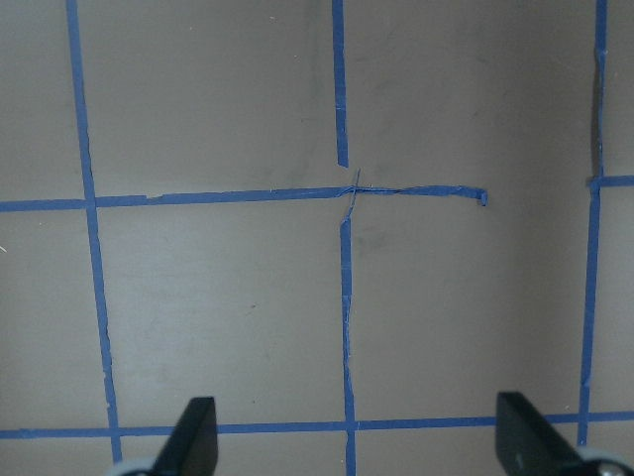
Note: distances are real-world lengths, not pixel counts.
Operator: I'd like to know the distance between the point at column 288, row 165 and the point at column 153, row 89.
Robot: 6 inches.
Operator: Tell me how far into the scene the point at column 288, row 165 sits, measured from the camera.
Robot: 17 inches.
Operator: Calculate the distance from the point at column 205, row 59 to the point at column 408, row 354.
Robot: 13 inches.
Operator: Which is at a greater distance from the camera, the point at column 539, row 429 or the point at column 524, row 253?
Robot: The point at column 524, row 253.
